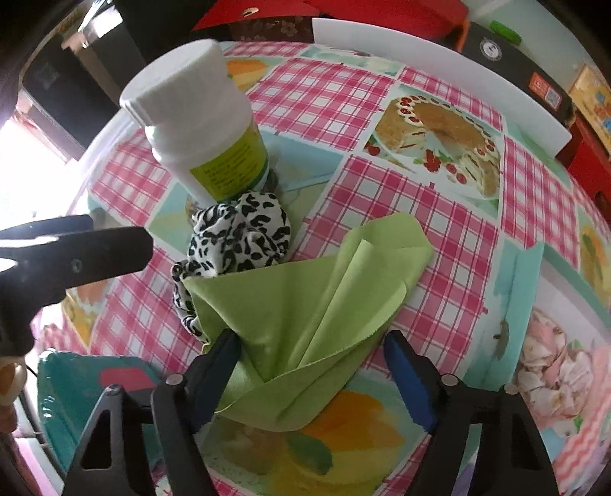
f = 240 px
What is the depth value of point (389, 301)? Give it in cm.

11 centimeters, roughly.

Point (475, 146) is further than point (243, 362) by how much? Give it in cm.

It's 4 centimeters deeper.

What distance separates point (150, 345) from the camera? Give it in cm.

I'd say 13 centimeters.

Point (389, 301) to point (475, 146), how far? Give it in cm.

About 16 centimeters, straight-line.

